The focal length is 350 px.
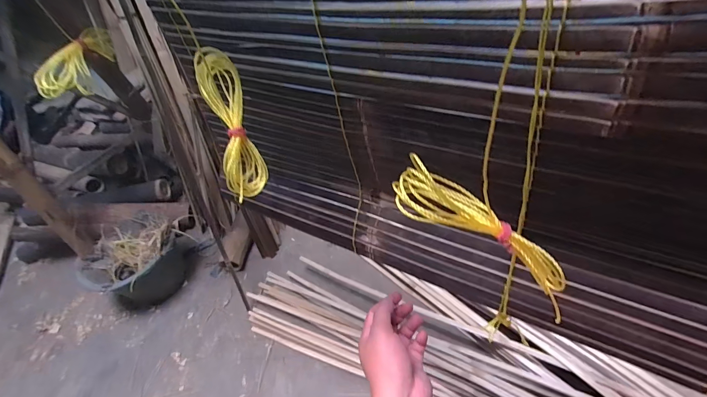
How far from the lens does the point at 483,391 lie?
0.677 metres

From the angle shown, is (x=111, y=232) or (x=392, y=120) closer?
(x=392, y=120)

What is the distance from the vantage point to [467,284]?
1.130 ft

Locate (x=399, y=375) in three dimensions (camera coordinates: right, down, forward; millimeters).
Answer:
(48, 185, 369)

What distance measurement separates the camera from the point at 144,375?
87.4 cm

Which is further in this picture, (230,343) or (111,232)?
(111,232)

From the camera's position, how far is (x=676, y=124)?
0.181 meters

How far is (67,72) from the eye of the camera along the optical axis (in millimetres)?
301

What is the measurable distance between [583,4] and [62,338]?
53.59 inches

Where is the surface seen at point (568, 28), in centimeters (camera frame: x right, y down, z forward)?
(10.9, -8.6, 18.0)

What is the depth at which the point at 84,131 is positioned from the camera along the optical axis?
1.694 metres

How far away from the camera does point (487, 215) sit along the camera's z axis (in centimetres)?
17.6

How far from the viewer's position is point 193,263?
1.127 meters

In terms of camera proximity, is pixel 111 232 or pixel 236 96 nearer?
pixel 236 96

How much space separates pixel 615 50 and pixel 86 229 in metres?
1.313

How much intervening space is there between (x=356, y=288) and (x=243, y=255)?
36.3 cm

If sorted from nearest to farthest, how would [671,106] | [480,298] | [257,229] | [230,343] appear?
1. [671,106]
2. [480,298]
3. [230,343]
4. [257,229]

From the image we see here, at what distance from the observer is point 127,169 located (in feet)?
4.430

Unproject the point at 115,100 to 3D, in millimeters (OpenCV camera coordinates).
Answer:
(-760, -314, 1129)

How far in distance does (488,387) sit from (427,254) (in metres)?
0.478

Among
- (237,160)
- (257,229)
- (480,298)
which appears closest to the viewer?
(237,160)

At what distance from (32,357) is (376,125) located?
1224 millimetres

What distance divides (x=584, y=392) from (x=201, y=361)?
0.815 metres
